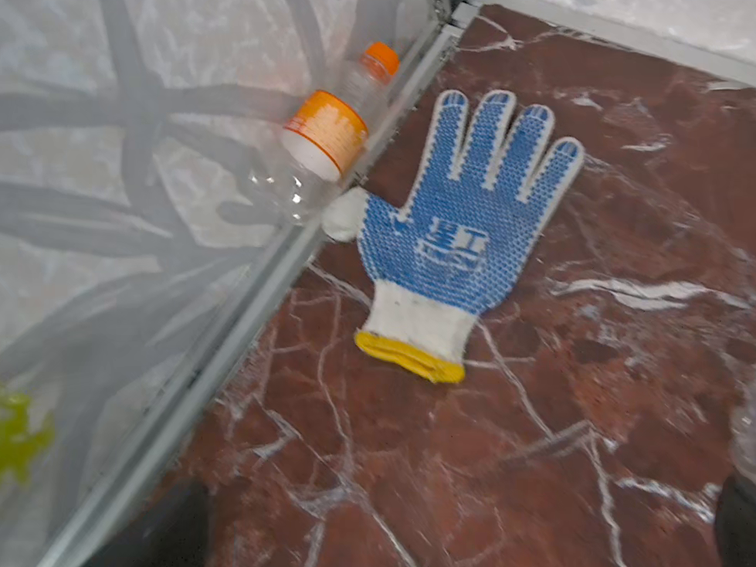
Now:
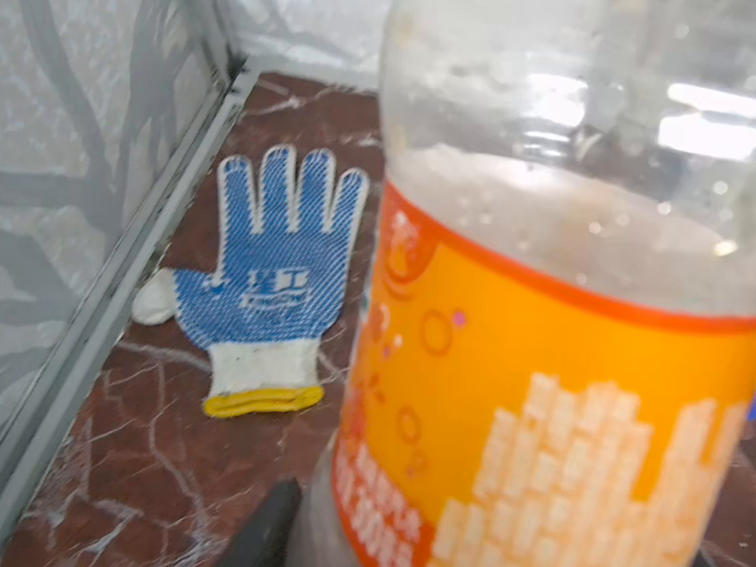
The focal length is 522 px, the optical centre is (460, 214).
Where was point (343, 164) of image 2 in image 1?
[560, 129]
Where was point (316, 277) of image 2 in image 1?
[494, 248]
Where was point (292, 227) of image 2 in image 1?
[487, 184]
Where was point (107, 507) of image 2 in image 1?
[275, 419]
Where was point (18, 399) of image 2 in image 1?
[231, 287]
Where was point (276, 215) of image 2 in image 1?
[475, 166]
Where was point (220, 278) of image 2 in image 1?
[406, 215]
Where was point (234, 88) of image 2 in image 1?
[453, 19]
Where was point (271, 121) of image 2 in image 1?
[482, 62]
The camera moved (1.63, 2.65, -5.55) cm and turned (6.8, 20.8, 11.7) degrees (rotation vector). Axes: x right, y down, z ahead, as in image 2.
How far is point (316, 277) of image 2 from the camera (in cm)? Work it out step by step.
Same point in image 1: (494, 248)
Lens distortion: small
Without the rotation = (494, 248) rotated by (-6.8, -20.8, -11.7) degrees = (313, 326)
Parallax in y = 326 − 277 = 49 px
Pixels from centre = 326 − 214 = 112 px
Depth = (focal length × move down − pixels from centre × move ahead) / parallax = (522 × 2.65 − 112 × (-5.55)) / 49 = (1383.3 − (-621.6)) / 49 = 2004.9 / 49 = 40.9 cm
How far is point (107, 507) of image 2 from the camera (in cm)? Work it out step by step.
Same point in image 1: (275, 419)
Lens distortion: small, but non-square pixels can throw off triangulation
Depth by eye ≈ 31.4 cm
